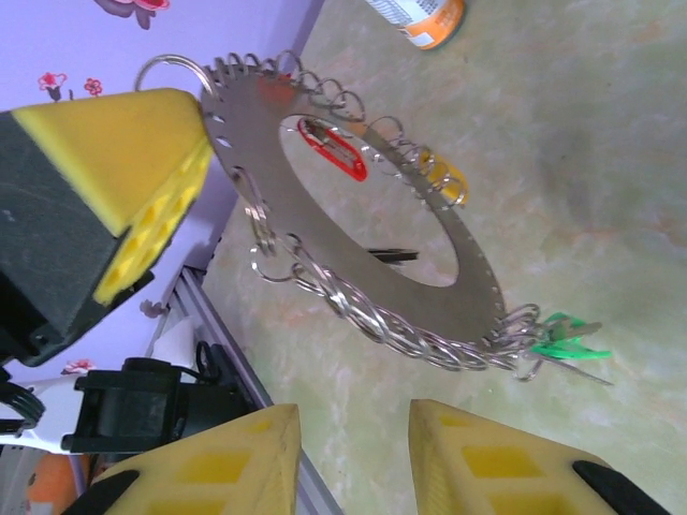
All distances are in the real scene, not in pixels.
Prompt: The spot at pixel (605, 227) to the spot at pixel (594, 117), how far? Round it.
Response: About 0.07 metres apart.

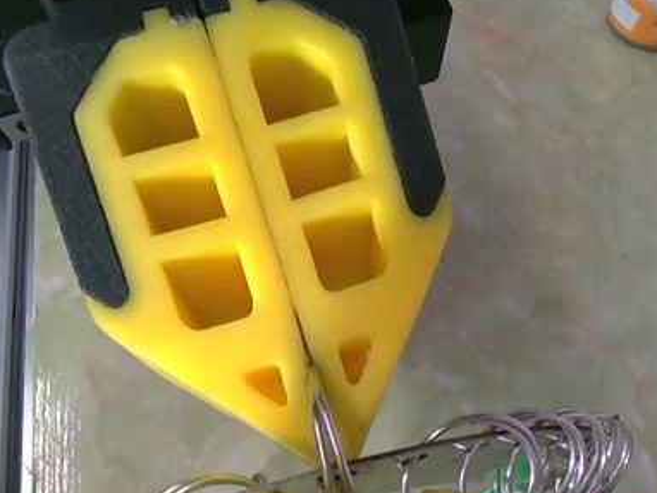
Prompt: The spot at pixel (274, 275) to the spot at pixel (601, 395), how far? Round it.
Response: About 0.26 metres apart.

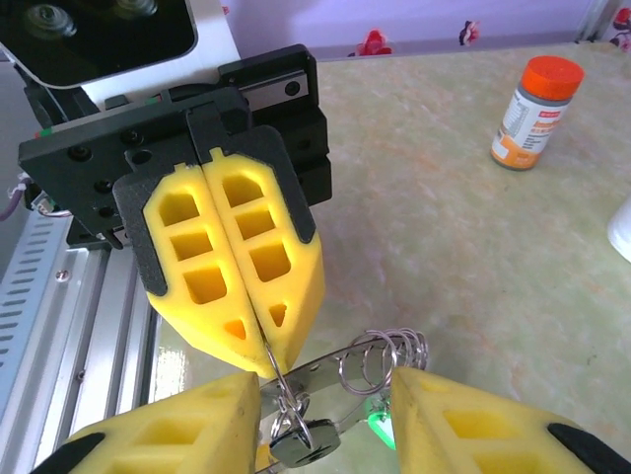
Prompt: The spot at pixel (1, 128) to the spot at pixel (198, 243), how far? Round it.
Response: About 0.53 metres apart.

